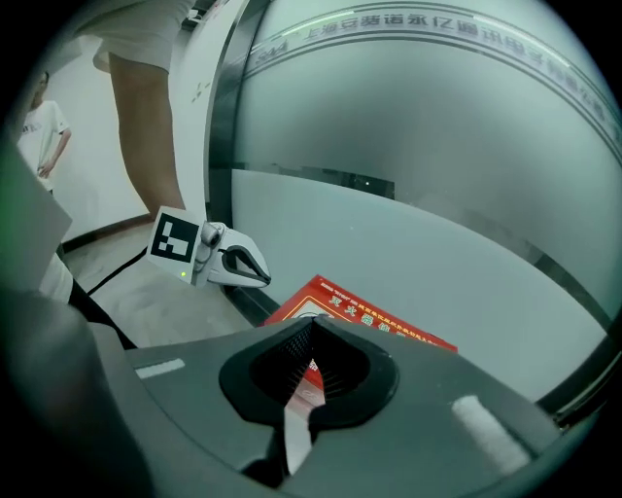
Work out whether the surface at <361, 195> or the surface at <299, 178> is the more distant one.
the surface at <299, 178>
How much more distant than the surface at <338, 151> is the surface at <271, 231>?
23.9 centimetres
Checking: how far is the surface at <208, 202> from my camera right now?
63.5 centimetres
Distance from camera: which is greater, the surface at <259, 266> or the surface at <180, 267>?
the surface at <259, 266>
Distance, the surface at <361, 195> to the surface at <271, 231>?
36.4 centimetres
